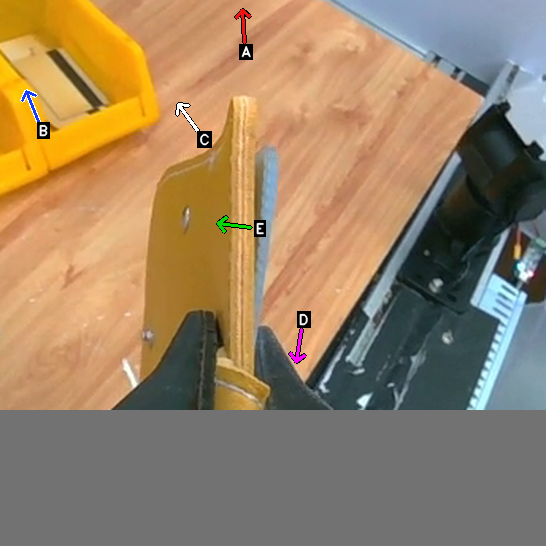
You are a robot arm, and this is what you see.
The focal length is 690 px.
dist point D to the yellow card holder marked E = 0.445 m
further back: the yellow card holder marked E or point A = Point A
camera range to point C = 0.693 m
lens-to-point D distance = 0.559 m
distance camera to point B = 0.542 m
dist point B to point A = 0.344 m
